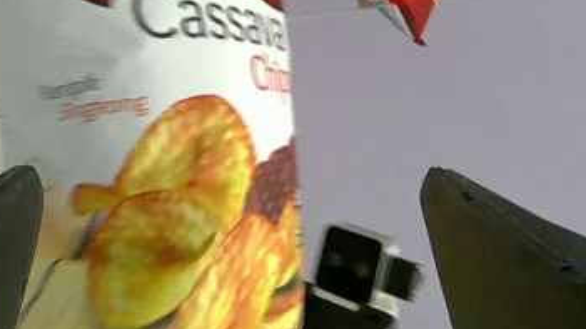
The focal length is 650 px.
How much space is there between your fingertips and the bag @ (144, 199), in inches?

Around 2.4in, I'd say.

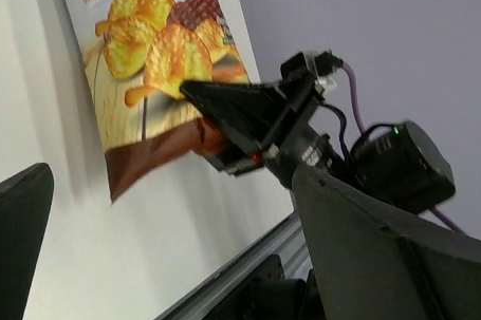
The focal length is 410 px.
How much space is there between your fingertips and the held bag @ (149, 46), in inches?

Around 7.3in, I'd say.

